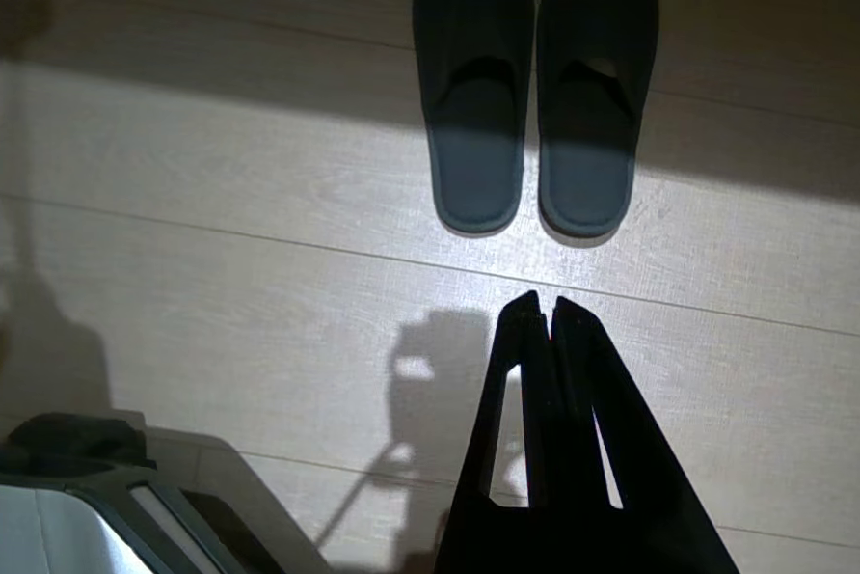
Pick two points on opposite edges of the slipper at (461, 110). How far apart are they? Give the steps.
Physical size ~ 9.2 cm
Opposite edges: (423, 110), (524, 110)
Apparent size = 524 - 423 = 101 px
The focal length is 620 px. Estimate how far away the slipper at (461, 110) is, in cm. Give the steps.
Depth = focal length * physical size / apparent size = 620 * 9.2 / 101 = 56.5 cm
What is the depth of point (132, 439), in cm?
52.1
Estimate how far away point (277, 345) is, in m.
0.563
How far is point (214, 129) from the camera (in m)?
0.567
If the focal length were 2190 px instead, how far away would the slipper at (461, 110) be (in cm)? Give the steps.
Depth = focal length * physical size / apparent size = 2190 * 9.2 / 101 = 199.5 cm
